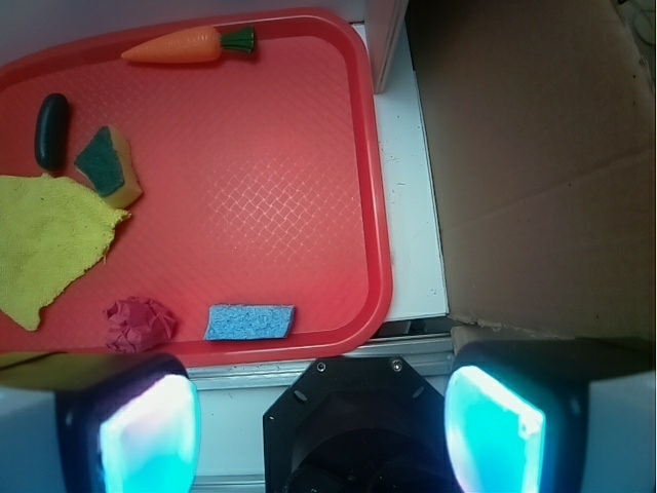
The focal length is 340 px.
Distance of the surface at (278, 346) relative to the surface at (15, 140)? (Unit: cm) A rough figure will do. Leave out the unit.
33

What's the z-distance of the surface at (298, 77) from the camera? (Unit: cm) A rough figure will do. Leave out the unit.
31

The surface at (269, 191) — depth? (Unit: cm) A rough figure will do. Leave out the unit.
30

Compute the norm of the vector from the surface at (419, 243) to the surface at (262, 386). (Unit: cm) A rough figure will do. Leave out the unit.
18

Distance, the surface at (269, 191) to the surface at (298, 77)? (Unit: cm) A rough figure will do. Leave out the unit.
11

